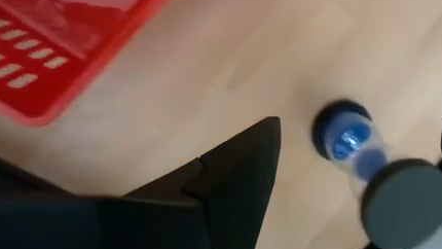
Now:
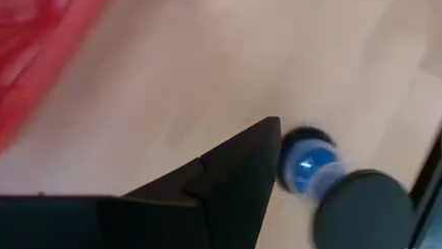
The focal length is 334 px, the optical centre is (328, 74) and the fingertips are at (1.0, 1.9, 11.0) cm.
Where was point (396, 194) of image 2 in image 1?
[437, 184]
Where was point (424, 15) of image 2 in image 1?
out of view
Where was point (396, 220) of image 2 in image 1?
[432, 207]
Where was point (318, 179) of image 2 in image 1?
[359, 155]
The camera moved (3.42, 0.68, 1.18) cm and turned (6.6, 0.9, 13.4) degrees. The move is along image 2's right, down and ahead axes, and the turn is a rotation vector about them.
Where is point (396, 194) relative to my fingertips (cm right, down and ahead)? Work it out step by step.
Same point in image 1: (437, 184)
Lens distortion: small
Without the rotation = (437, 184) rotated by (-6.6, -0.9, -13.4) degrees = (463, 198)
Parallax in x = 463 - 396 = 67 px
Pixels from centre = 463 - 328 = 135 px
Depth = (focal length * move right - pixels from centre * move ahead) / parallax = (334 * 3.42 - 135 * 1.18) / 67 = (1142.28 - 159.3) / 67 = 982.98 / 67 = 14.7 cm
Right of the camera = (x - centre x) * depth / focal length = (396 - 328) * 14.7 / 334 = 3.0 cm
Down from the camera = (y - centre y) * depth / focal length = (194 - 74) * 14.7 / 334 = 5.3 cm
Offset = (right, down, depth) - fingertips = (3.0, 5.3, 14.7) - (1.0, 1.9, 11.0) = (2.0, 3.4, 3.7) cm
Would closing now pinch that exact spot? no
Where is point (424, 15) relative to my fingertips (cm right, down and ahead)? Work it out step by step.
Same point in image 1: out of view, so can't triangulate
Estimated depth ≈ 26.1 cm
Right of the camera = (x - centre x) * depth / focal length = (424 - 328) * 26.1 / 334 = 7.5 cm
Down from the camera = (y - centre y) * depth / focal length = (15 - 74) * 26.1 / 334 = -4.6 cm
Offset = (right, down, depth) - fingertips = (7.5, -4.6, 26.1) - (1.0, 1.9, 11.0) = (6.5, -6.5, 15.1) cm
Would closing now pinch that exact spot? no
